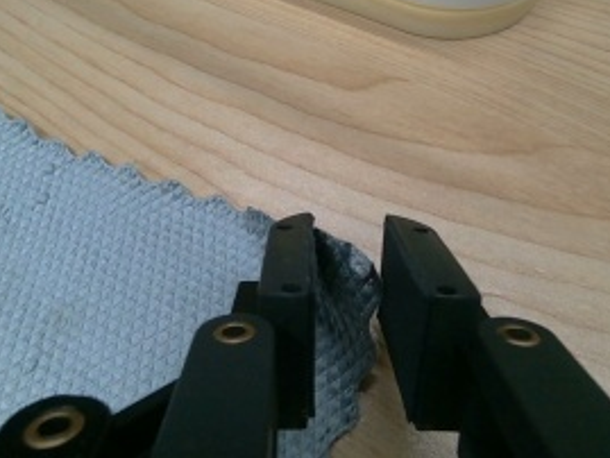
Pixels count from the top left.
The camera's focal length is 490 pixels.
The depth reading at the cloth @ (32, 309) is 119 mm.
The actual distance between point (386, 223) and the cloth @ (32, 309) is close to 87 mm.
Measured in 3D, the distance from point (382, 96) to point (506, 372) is 109 mm.
